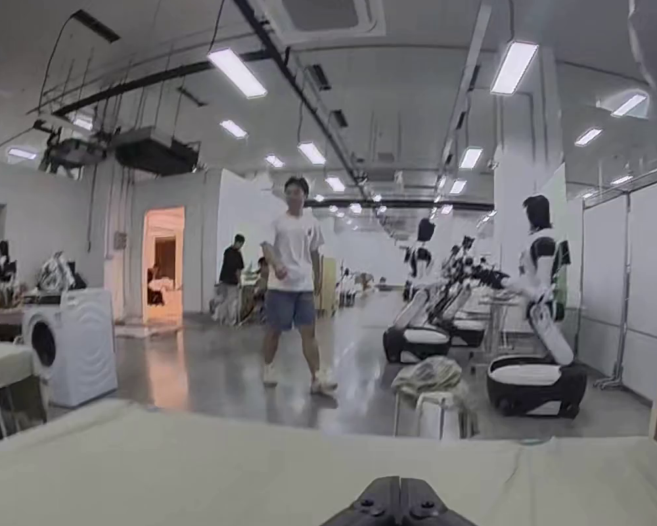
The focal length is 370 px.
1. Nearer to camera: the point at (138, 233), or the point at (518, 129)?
the point at (518, 129)
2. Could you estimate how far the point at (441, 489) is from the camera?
about 0.69 metres
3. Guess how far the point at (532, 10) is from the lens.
about 4.32 metres
